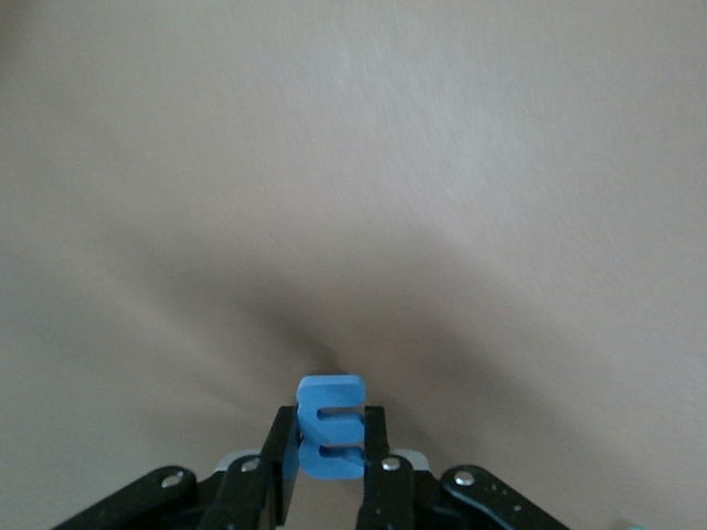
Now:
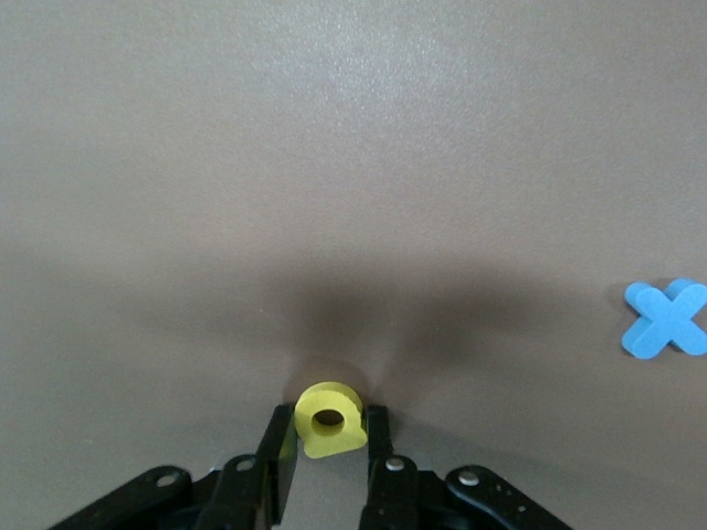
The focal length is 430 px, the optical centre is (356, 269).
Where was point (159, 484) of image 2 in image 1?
on the gripper
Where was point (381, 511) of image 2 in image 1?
on the gripper
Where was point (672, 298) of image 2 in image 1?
out of view
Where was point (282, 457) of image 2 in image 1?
on the gripper
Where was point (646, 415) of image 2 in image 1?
out of view
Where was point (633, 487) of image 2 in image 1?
out of view
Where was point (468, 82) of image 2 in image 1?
out of view
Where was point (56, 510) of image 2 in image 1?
out of view
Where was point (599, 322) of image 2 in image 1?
out of view
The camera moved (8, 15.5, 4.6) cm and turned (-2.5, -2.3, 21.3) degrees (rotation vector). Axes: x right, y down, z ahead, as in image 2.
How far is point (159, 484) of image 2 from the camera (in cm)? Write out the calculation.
In image 1: it moves with the camera, so can't triangulate
Depth: about 10.6 cm
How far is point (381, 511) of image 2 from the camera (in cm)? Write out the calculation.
In image 1: it moves with the camera, so can't triangulate
Depth: about 9.1 cm
